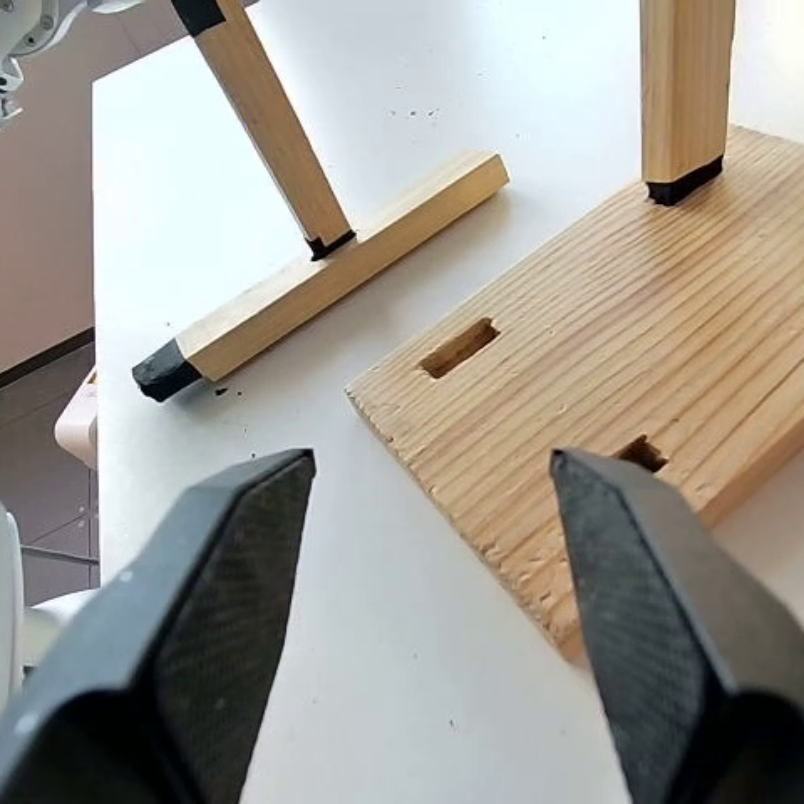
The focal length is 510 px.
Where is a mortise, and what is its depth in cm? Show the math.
Position in the image: (483, 334)
Opposite edges: (427, 371), (493, 324)
Span in the image = √((493 - 427)² + (371 - 324)²) = 81 px
Real span ≈ 3.5 cm
Depth = focal length · real span / span in the image = 510 · 3.5 / 81 = 22.0 cm
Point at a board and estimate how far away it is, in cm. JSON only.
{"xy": [687, 335], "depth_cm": 18.1}
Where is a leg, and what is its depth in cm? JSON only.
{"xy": [687, 34], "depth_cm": 18.9}
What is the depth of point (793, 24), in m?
0.298
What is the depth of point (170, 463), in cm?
25.0
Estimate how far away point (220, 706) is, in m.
0.066
